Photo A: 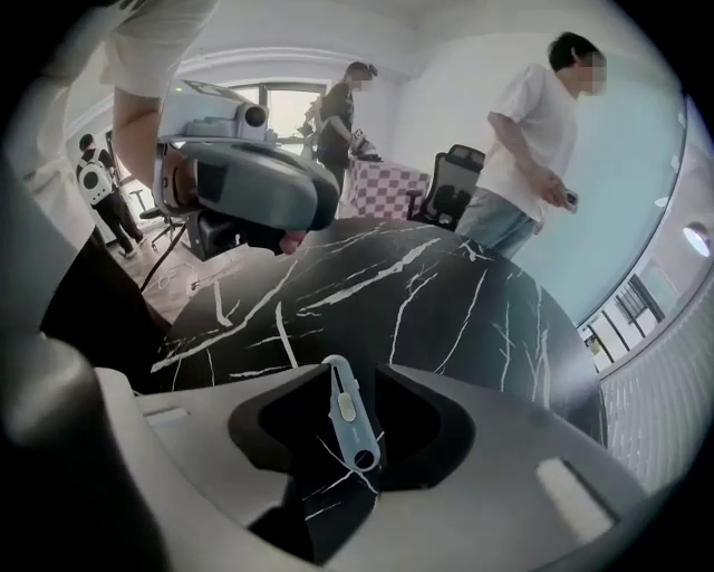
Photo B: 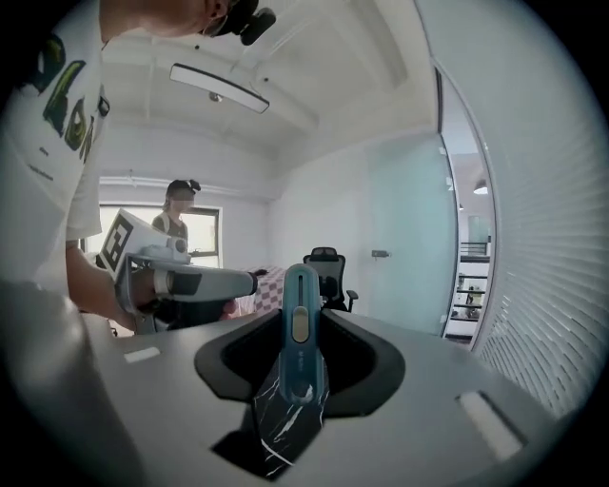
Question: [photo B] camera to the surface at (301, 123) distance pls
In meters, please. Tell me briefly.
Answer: The z-distance from the camera to the surface at (301, 123) is 2.160 m.

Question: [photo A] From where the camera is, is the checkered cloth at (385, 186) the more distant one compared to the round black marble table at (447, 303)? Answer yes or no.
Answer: yes

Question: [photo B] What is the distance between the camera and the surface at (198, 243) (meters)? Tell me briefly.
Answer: The range from the camera to the surface at (198, 243) is 2.534 m.

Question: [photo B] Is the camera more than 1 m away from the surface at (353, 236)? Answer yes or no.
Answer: yes

